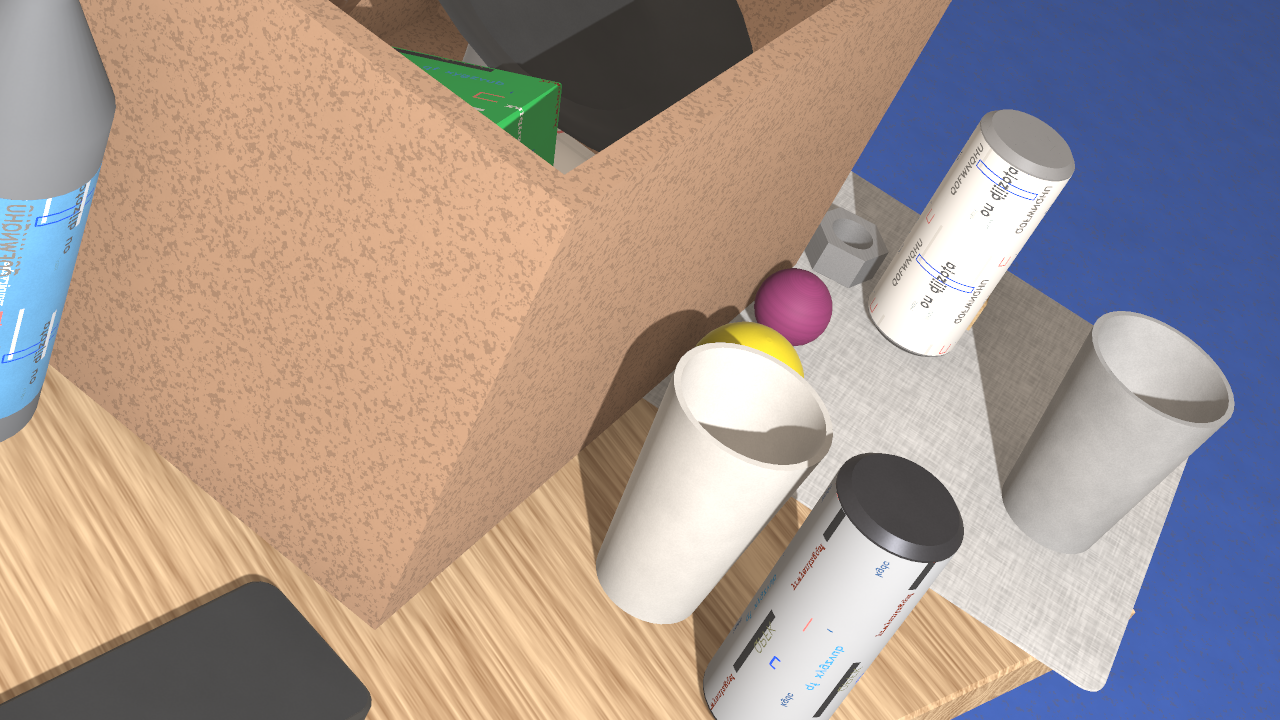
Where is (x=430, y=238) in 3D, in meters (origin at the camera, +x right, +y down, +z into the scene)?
(-0.071, -0.041, 0.638)

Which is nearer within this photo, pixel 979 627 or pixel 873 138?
pixel 979 627

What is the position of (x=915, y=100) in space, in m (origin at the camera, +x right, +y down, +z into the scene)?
(0.379, -0.357, 2.606)

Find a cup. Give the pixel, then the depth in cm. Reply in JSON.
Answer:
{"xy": [707, 483], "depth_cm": 73.6}

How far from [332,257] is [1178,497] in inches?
66.40

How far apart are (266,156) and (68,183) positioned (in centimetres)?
6.8

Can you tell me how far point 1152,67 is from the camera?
9.787 feet

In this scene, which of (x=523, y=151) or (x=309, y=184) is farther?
(x=309, y=184)

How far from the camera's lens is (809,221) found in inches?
38.53

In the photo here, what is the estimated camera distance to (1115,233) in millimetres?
2558

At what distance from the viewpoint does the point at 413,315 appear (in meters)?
0.657

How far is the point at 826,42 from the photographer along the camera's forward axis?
74.9 centimetres

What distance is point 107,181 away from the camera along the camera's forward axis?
70.7 cm

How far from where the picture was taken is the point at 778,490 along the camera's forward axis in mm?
739

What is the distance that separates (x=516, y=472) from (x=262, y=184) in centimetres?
17.2

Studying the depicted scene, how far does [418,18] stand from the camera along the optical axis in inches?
41.19

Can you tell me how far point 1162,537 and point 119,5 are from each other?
166.4cm

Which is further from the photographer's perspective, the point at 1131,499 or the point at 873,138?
the point at 873,138
